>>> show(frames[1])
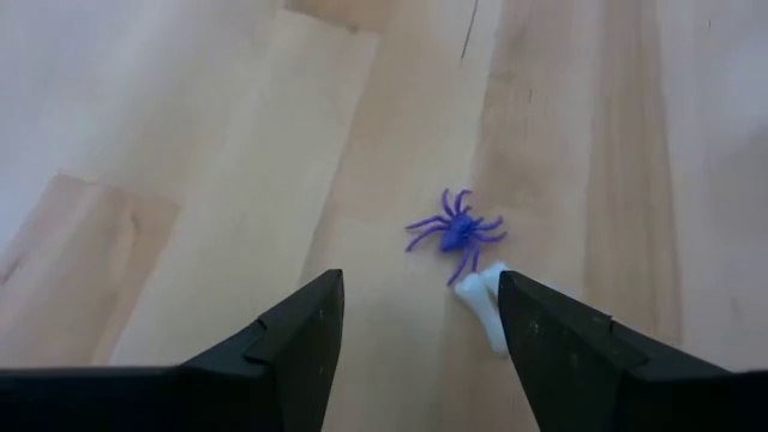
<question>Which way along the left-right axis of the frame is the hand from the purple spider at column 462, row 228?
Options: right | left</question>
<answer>left</answer>
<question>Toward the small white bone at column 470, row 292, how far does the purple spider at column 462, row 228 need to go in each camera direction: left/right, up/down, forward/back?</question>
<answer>Right: 0.1 centimeters, down: 2.0 centimeters and back: 0.7 centimeters</answer>
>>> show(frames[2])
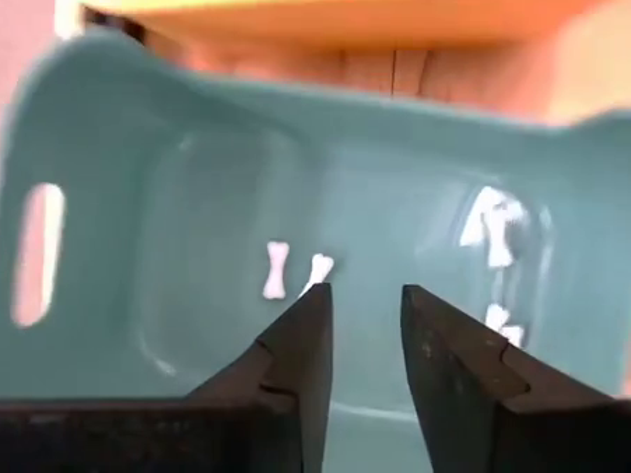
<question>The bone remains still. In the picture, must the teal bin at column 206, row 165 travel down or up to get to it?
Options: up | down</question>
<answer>down</answer>
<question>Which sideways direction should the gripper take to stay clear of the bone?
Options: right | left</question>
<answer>right</answer>
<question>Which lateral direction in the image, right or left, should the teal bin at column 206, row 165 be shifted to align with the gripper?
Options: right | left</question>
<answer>right</answer>
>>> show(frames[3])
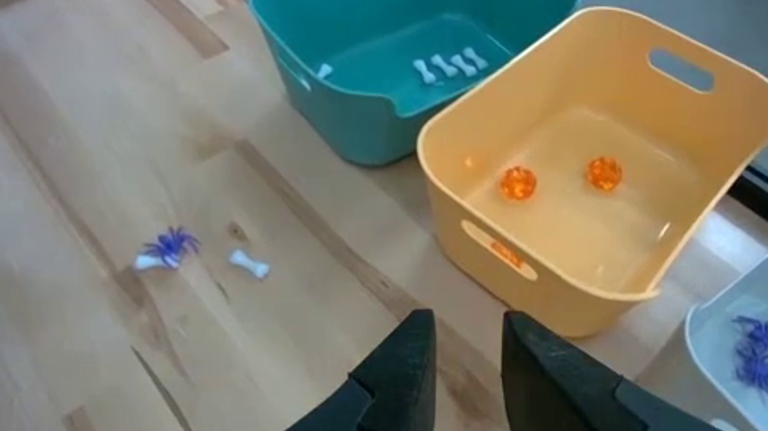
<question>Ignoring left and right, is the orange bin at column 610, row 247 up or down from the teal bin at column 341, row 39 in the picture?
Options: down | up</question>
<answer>down</answer>
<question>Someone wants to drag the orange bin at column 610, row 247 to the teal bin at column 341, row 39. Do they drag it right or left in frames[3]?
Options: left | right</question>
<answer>left</answer>
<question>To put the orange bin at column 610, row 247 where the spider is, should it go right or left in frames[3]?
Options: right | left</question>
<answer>left</answer>
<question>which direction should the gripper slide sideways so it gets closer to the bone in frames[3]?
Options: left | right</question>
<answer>left</answer>
